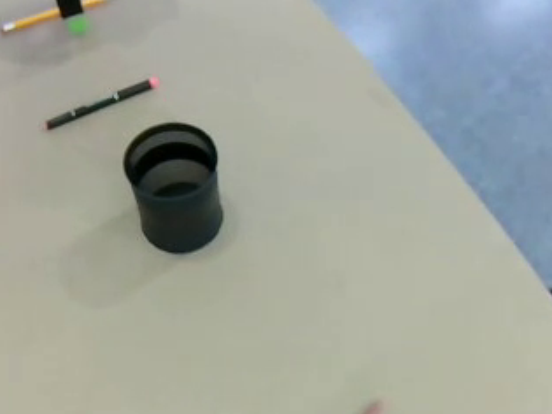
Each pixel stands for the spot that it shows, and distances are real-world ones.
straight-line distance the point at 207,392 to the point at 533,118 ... 176.8cm
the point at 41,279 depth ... 58.8cm
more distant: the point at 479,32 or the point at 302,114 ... the point at 479,32
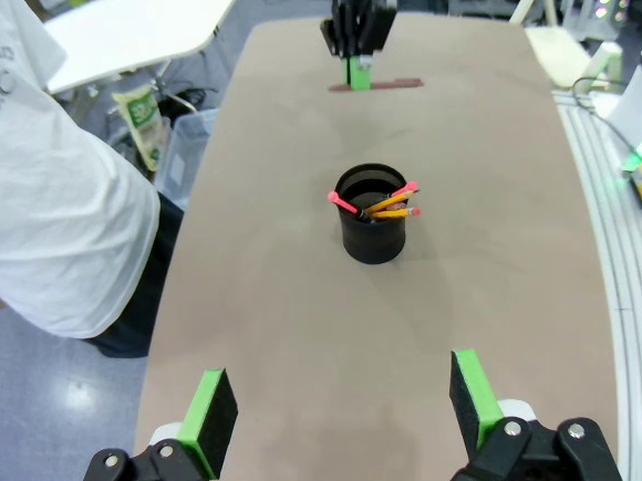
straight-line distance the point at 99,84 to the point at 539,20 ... 319.2cm
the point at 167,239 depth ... 76.6cm
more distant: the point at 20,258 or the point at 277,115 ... the point at 277,115
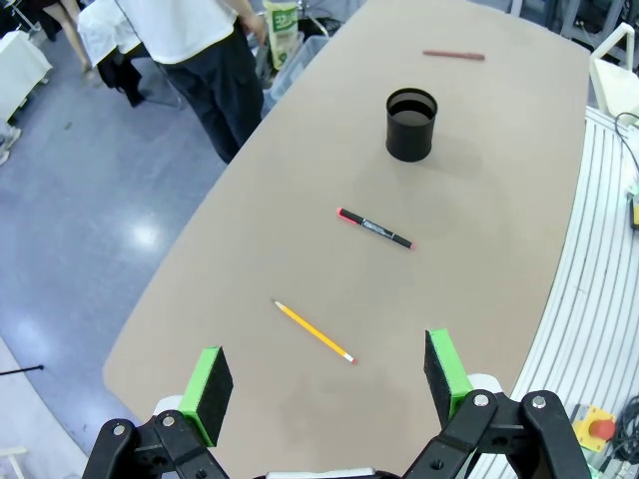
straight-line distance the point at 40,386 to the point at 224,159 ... 173.7cm
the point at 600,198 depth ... 65.7cm
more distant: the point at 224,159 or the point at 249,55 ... the point at 224,159
